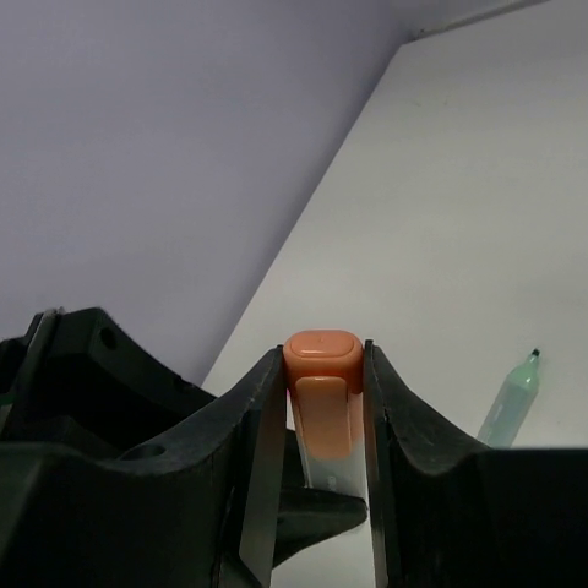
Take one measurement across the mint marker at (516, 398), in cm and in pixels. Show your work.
True span ≈ 2.1 cm
Opposite edges: (500, 391), (530, 405)
Apparent span = √((530 - 500)² + (405 - 391)²) = 33 px
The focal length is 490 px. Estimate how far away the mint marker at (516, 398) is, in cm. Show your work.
Depth = focal length · true span / apparent span = 490 · 2.1 / 33 = 31.2 cm
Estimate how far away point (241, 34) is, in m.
0.626
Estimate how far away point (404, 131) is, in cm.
57.1
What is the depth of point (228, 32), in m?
0.616
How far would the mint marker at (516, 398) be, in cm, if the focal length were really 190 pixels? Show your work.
Depth = focal length · true span / apparent span = 190 · 2.1 / 33 = 12.1 cm
